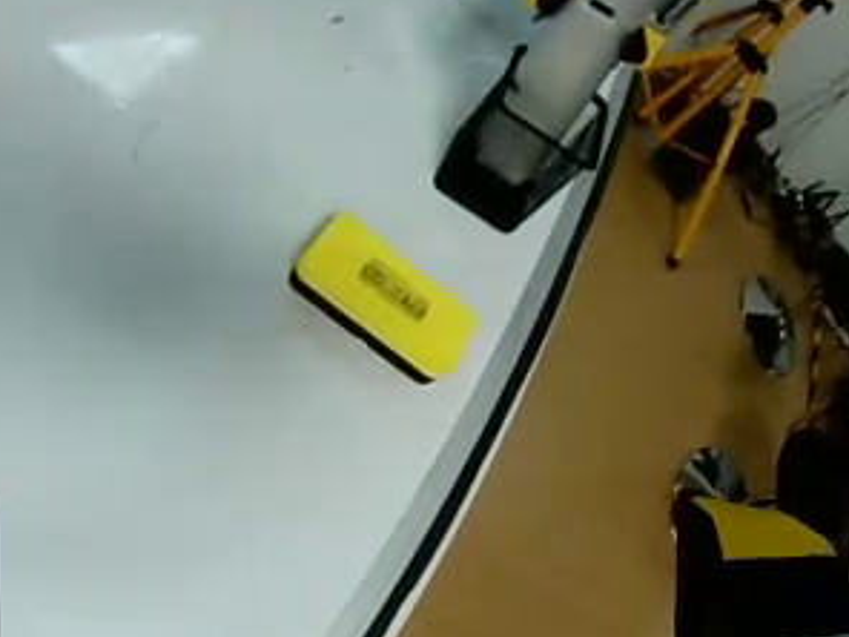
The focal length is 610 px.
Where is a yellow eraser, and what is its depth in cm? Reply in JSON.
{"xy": [351, 271], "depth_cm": 34.9}
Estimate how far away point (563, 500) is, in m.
1.226
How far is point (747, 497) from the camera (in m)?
1.403
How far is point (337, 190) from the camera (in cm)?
40.2
